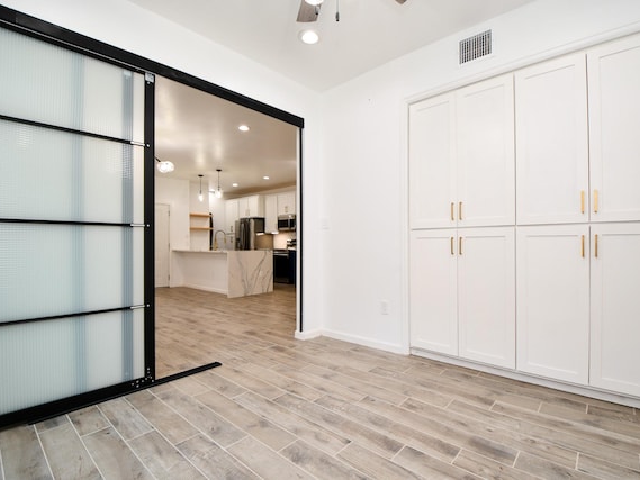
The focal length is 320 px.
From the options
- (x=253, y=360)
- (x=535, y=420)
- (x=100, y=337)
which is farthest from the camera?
(x=253, y=360)

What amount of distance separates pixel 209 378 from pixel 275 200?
24.4ft

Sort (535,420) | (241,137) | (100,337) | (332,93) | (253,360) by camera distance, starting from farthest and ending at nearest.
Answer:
(241,137) → (332,93) → (253,360) → (100,337) → (535,420)

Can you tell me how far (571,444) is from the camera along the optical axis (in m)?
1.62

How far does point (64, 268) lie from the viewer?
2.09 m

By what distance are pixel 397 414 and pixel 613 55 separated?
268 centimetres

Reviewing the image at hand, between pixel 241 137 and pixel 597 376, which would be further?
pixel 241 137

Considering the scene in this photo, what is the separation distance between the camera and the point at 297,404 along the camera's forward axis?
2.11m

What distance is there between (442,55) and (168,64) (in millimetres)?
2279

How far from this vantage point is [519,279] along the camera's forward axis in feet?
7.77

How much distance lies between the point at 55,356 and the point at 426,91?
341 cm

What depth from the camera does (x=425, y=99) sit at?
9.57 feet

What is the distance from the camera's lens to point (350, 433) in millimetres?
1761

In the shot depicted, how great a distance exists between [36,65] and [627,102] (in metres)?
3.65

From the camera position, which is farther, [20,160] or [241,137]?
[241,137]

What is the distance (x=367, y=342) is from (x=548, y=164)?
222 centimetres

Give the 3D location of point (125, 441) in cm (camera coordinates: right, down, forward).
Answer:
(-102, 106, 174)

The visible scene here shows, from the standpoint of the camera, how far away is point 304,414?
6.50ft

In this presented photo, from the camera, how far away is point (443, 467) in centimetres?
147

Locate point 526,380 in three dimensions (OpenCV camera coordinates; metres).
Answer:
(1.57, 1.06, 2.37)

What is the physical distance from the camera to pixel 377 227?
323 centimetres

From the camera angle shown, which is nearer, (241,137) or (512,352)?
(512,352)

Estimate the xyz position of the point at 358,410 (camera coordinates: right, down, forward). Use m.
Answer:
(0.24, 1.07, 2.00)
